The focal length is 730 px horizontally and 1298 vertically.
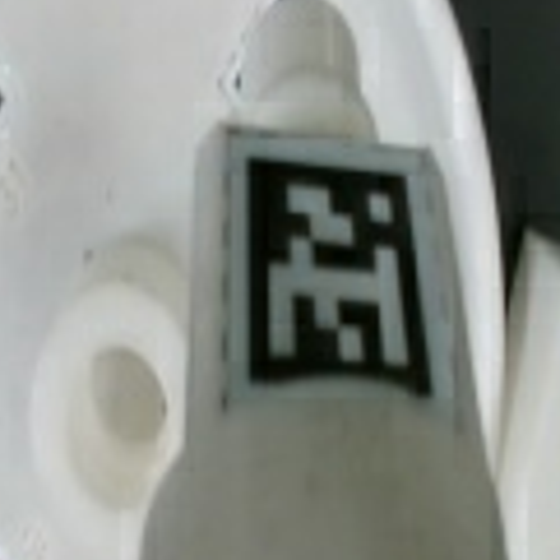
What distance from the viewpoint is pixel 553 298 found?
18.7cm

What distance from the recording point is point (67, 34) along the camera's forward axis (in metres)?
0.189

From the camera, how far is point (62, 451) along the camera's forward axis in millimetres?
194

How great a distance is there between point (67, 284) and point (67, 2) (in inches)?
1.65

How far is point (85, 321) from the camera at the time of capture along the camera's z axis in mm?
186

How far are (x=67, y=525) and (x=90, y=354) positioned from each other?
0.108ft

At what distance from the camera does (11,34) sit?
188 mm

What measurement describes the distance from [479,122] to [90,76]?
3.99 inches

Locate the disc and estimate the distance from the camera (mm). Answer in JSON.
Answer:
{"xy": [30, 224], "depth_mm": 195}

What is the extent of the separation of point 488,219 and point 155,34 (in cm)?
9.1

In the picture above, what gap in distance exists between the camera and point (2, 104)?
0.190 meters

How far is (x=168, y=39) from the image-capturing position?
19.1 cm

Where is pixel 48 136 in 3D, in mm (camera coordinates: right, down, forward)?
(-61, -21, 192)

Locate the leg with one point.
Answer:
(317, 363)

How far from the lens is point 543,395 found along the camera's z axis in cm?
18.7

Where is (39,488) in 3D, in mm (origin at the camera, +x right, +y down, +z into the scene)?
(-67, 33, 203)
